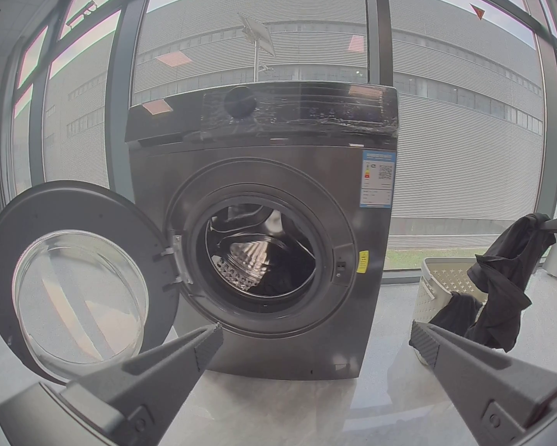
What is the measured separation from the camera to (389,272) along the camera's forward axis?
107.0cm

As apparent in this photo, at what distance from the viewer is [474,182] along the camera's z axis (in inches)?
32.79

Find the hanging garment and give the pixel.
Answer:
(510, 269)

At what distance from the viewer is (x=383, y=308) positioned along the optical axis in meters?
0.868

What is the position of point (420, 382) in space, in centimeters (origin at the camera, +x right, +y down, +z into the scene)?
(46.7, 56.2, 46.5)

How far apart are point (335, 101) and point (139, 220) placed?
444 millimetres

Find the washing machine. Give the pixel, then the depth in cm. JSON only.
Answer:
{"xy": [275, 122], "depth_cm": 33.9}

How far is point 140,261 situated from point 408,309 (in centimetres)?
109.9

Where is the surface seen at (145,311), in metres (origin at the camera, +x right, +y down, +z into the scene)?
(-0.315, 0.201, 0.407)

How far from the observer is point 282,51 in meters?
0.835

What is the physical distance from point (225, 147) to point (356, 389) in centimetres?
79.2

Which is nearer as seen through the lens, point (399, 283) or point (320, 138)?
point (320, 138)

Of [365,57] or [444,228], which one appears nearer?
[365,57]

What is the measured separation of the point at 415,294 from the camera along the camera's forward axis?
3.023 ft

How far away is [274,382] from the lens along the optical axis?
0.576 metres

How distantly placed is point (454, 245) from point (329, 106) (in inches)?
49.94

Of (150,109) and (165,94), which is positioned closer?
(150,109)

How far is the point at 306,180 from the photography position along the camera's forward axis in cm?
37.3

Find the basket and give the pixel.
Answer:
(437, 272)

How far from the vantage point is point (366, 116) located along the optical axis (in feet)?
1.020
